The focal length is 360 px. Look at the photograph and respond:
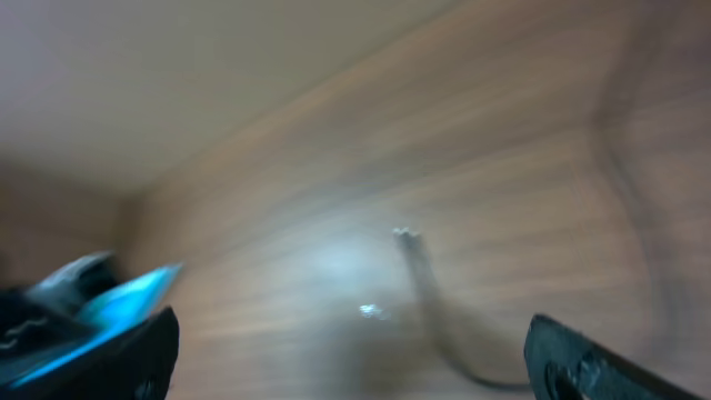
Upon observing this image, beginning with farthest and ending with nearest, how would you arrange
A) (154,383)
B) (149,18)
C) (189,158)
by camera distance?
(189,158) > (149,18) > (154,383)

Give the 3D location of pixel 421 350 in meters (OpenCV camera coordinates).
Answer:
(0.075, 0.162, 0.385)

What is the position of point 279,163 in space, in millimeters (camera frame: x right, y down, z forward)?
(-132, -64, 659)

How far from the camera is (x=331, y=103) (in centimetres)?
62.1

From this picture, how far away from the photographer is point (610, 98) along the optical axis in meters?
0.35

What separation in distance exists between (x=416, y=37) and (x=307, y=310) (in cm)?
42.2

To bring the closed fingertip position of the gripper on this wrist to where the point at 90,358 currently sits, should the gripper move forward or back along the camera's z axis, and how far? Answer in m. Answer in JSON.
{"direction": "back", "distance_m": 0.029}

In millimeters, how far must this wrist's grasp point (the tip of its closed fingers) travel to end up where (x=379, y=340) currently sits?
351

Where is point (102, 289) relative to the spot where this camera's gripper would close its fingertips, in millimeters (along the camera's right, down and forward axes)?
(-202, 39, 196)

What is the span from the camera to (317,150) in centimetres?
60.3

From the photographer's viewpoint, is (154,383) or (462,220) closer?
(154,383)

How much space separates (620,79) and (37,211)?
1.08 metres

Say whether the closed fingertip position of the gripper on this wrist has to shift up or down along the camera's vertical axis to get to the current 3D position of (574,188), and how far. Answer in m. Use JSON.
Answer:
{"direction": "up", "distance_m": 0.045}

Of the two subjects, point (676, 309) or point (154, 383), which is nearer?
point (154, 383)

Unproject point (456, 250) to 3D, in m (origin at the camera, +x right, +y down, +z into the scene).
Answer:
(0.115, 0.057, 0.399)

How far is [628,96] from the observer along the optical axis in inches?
13.56

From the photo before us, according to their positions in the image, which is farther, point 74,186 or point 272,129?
point 74,186

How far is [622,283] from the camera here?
30.0cm

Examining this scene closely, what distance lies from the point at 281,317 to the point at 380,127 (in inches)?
12.38

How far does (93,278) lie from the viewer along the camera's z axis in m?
0.29

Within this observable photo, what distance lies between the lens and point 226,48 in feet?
1.75

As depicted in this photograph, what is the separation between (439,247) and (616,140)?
20.1 cm

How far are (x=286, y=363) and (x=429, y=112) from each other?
0.39 m

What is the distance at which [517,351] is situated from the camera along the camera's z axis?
331 millimetres

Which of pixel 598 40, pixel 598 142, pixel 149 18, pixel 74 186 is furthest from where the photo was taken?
pixel 74 186

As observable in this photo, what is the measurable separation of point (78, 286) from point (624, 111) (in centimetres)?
49.6

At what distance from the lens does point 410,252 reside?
433 mm
